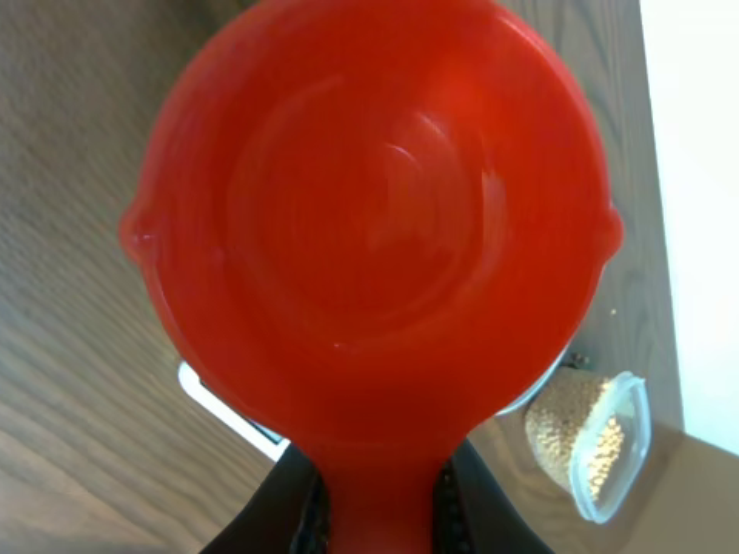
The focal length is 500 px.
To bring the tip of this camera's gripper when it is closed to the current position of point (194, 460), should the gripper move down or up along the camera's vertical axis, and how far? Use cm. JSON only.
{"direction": "down", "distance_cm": 6.0}

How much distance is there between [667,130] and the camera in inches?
19.28

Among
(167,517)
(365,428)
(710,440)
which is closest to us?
(365,428)

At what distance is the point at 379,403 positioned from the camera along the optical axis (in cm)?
8.3

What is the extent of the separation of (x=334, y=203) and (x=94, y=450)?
7.76 inches

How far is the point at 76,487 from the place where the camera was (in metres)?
0.22

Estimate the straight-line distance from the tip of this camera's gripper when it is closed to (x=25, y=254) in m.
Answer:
0.17

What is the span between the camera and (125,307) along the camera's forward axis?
216 mm

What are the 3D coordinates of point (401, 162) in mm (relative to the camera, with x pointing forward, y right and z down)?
(91, 6, -21)

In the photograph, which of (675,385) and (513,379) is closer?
(513,379)

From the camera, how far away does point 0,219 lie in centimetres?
18.0

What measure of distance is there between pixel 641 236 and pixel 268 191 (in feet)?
1.83

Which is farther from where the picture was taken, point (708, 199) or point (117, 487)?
point (708, 199)

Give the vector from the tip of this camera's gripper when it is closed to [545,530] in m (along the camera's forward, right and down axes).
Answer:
(0.500, 0.211, 0.274)

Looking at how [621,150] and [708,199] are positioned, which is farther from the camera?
[708,199]

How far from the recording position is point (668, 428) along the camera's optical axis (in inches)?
33.57

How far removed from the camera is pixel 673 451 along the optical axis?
90.7cm

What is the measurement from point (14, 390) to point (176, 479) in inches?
3.55

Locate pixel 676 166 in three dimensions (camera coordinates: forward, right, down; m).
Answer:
(0.515, 0.326, -0.117)

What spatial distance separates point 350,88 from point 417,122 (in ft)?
0.04

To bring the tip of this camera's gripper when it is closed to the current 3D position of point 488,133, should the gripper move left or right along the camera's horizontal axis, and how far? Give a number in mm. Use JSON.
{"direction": "right", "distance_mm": 18}

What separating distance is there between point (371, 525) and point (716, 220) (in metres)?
0.60

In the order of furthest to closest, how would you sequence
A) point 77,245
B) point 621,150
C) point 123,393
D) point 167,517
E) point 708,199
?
1. point 708,199
2. point 621,150
3. point 167,517
4. point 123,393
5. point 77,245

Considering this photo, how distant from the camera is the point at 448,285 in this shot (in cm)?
9.3

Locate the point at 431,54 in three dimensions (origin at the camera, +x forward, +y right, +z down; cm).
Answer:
(8.4, 1.1, -3.7)

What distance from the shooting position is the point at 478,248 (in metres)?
0.09

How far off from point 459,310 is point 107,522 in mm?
228
